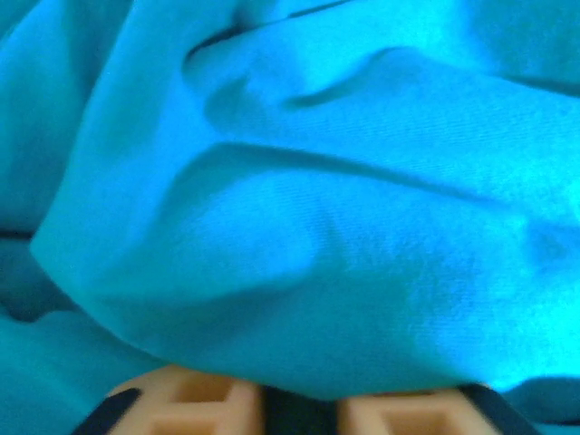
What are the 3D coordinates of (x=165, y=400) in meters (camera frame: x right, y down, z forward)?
(-0.023, 0.032, 0.062)

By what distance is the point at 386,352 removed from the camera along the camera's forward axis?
0.065 meters

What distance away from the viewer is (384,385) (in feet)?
0.202

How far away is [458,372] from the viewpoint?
2.47 inches

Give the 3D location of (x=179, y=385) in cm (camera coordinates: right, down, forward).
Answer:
(-2.2, 3.3, 6.9)

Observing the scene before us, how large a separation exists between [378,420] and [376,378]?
1.0 centimetres

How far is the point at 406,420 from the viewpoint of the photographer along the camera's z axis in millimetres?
58

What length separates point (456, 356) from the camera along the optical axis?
0.063 metres

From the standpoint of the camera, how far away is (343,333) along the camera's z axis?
0.068m

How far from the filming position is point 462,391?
6.2 cm

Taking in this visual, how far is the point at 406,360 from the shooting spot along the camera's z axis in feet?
0.210

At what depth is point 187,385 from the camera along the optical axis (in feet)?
0.232

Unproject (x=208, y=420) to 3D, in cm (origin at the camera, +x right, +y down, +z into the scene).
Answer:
(-1.4, 3.3, 5.7)
